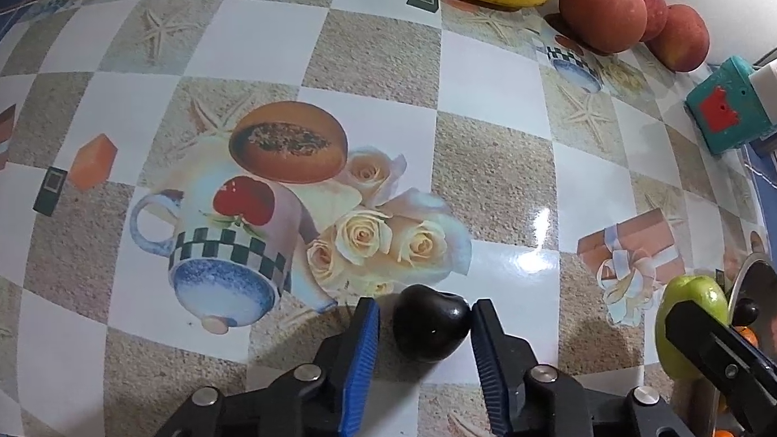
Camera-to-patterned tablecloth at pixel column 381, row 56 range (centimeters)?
17
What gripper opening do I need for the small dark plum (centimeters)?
3
